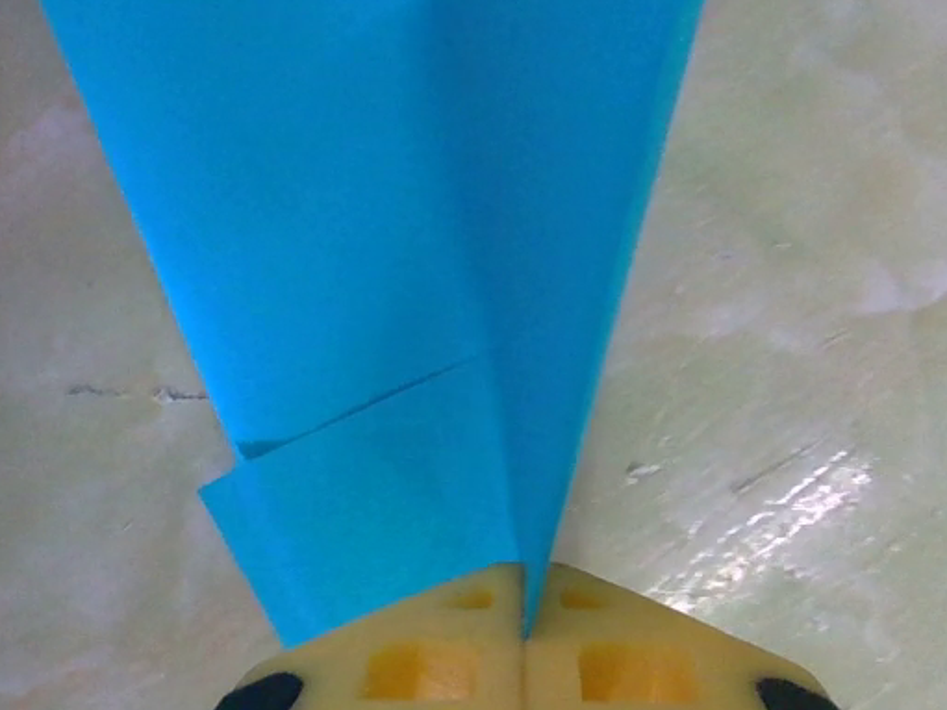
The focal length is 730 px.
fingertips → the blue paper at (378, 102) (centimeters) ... 6.5
